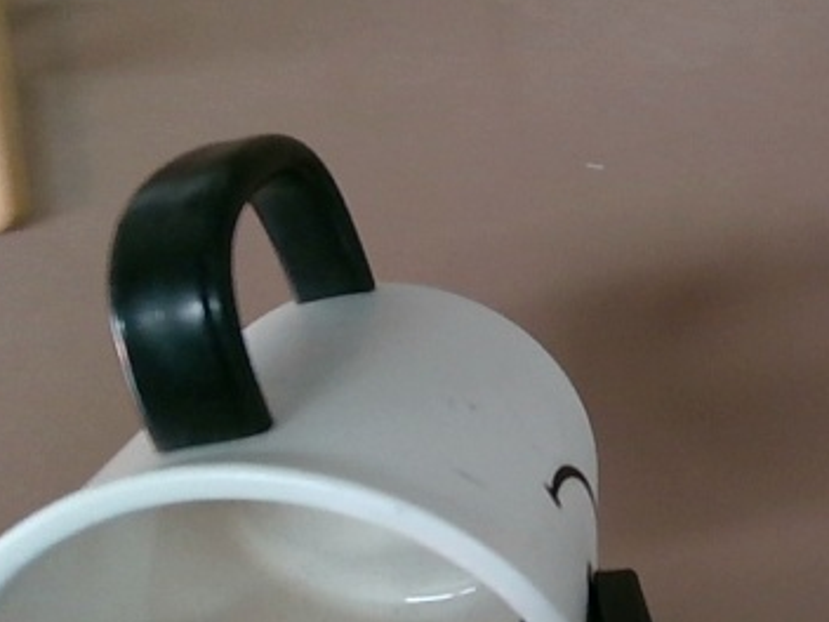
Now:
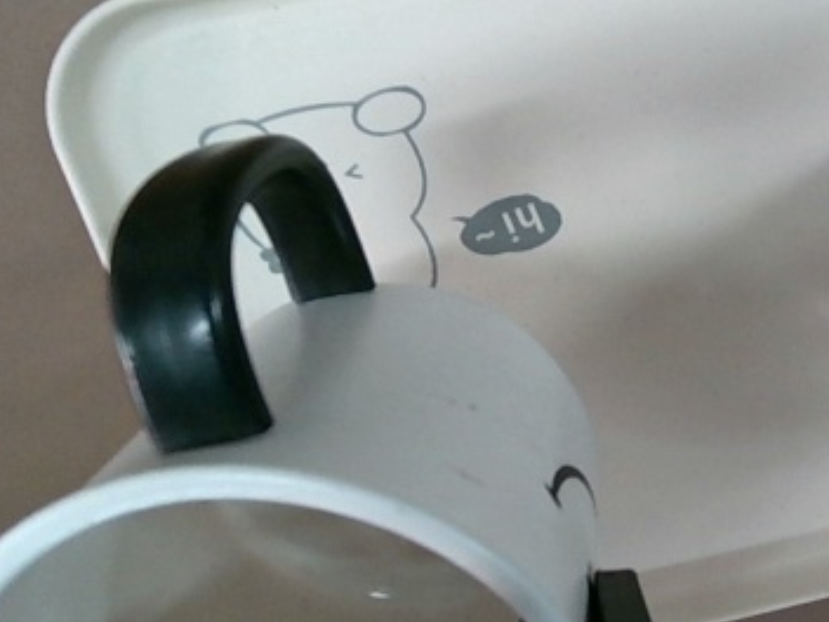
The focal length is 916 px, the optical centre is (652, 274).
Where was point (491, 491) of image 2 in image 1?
moved
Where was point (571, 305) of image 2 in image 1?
out of view
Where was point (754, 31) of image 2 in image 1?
out of view
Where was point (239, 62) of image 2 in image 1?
out of view
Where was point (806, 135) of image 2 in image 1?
out of view
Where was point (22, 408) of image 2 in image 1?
out of view
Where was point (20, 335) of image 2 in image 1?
out of view
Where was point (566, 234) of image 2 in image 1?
out of view
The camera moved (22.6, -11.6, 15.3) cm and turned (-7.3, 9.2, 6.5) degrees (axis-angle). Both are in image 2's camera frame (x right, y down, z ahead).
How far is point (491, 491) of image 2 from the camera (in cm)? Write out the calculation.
Same point in image 1: it moved, so can't triangulate
Estimated depth ≈ 12.6 cm
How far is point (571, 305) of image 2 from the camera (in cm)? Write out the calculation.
Same point in image 1: out of view, so can't triangulate
Estimated depth ≈ 26.7 cm
